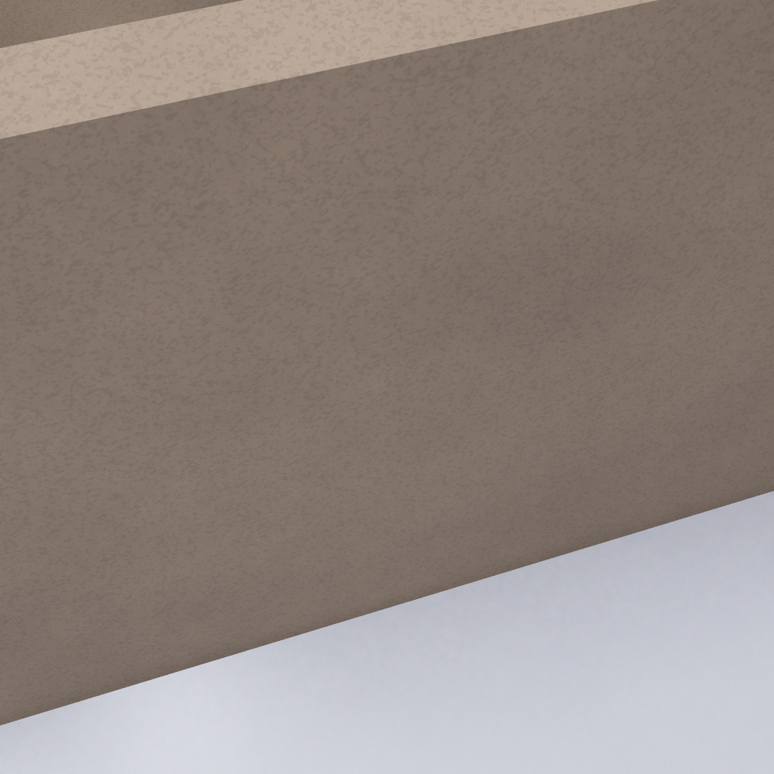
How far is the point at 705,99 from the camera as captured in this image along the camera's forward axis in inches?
6.76

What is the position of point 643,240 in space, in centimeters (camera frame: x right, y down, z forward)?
(4.0, -2.3, 19.6)

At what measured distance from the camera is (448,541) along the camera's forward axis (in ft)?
0.886

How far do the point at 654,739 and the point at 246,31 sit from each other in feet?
0.626

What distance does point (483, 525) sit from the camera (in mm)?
269

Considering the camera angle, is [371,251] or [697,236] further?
[697,236]

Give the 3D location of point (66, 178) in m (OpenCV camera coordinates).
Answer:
(-0.036, -0.024, 0.145)

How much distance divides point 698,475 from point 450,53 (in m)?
0.162

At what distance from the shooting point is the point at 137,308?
169 mm

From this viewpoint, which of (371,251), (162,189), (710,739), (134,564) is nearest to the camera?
(162,189)

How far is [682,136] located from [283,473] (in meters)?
0.089

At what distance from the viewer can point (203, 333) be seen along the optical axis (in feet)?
0.586

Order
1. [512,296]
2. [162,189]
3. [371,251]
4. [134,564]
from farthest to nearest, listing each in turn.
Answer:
[134,564]
[512,296]
[371,251]
[162,189]

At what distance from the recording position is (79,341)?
0.171 metres

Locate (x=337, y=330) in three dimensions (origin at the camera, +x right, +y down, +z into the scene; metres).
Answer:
(-0.007, -0.008, 0.189)

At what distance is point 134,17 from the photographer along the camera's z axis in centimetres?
38.6

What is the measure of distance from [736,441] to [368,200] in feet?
0.461

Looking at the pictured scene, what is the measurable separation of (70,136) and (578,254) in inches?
3.30

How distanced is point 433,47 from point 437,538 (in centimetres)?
14.0

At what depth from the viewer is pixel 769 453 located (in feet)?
0.948

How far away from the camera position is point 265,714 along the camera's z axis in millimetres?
277
